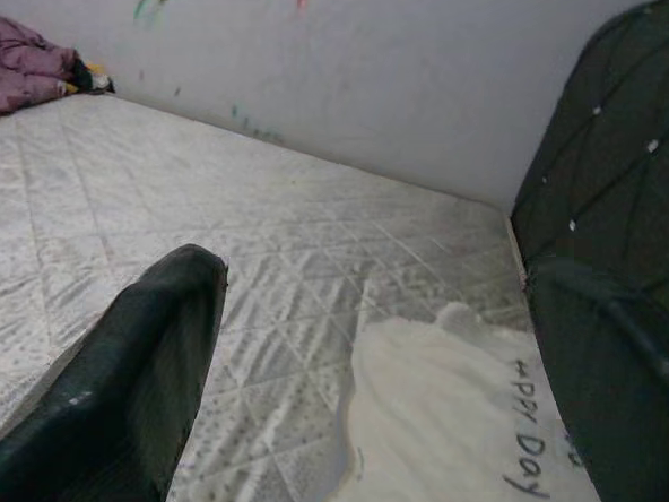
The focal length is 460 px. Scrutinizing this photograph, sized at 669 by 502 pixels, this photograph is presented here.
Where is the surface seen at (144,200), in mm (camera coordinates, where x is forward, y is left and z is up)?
(939, 386, 102)

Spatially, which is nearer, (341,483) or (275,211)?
(341,483)

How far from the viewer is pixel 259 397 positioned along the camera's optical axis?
0.59m

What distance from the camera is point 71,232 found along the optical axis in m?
0.80

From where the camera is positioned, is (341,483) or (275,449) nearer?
(341,483)

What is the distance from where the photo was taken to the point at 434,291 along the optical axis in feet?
2.89

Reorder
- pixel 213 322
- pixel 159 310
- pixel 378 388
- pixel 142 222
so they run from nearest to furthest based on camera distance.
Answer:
pixel 159 310
pixel 213 322
pixel 378 388
pixel 142 222

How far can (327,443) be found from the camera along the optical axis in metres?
0.55

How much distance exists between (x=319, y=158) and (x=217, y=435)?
95.5 centimetres

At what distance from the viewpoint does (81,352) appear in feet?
0.20

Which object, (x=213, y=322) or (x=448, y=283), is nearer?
(x=213, y=322)

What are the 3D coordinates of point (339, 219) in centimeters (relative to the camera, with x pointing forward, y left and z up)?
(104.6, -1.2, 7.1)

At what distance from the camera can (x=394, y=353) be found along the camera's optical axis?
1.648ft

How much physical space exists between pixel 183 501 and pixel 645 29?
3.271ft

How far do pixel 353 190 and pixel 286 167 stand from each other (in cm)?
19.2

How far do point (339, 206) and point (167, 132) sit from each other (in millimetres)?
544

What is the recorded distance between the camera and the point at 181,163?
3.707ft

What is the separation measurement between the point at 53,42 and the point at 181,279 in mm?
1723

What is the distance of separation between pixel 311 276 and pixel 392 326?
27.2 centimetres

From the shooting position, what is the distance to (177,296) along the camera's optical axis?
0.242ft

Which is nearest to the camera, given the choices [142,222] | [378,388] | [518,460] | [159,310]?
[159,310]

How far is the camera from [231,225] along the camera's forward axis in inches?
36.54

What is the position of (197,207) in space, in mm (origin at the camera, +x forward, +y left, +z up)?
(962, 285, 91)
